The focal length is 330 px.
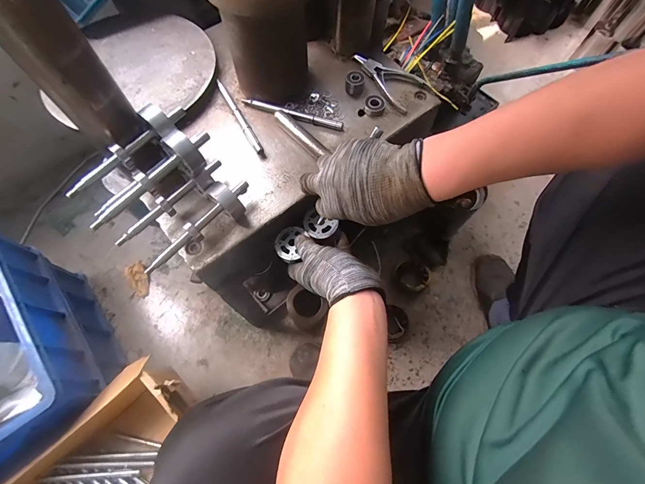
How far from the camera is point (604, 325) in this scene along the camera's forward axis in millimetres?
330

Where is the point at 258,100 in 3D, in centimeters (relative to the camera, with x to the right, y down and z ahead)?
(-9.9, -21.9, 51.8)

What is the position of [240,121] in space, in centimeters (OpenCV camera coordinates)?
(-12.3, -18.3, 50.5)

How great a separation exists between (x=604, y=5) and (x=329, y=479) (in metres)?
1.72

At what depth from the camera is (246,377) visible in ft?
2.54

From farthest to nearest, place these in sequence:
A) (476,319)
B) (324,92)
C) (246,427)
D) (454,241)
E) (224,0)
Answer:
(454,241), (476,319), (324,92), (224,0), (246,427)

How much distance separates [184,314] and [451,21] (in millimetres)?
874

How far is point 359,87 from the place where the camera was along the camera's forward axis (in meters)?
0.53

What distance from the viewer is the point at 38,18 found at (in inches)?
11.06

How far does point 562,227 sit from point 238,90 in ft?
1.71

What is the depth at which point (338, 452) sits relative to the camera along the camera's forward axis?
0.28m

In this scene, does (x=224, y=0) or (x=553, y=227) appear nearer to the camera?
(x=224, y=0)

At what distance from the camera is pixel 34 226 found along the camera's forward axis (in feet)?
3.06

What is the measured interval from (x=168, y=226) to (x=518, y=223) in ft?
2.97

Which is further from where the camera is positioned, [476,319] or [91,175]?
[476,319]

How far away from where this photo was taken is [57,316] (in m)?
0.66

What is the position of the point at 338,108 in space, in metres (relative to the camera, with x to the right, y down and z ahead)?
(0.025, -0.211, 0.530)

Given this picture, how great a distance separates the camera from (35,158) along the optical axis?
914 mm

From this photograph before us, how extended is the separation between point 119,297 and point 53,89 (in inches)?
25.79

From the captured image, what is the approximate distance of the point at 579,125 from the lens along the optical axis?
289mm

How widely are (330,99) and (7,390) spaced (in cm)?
76.8

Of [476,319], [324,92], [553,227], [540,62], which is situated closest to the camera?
[553,227]

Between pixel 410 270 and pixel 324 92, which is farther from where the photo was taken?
pixel 410 270
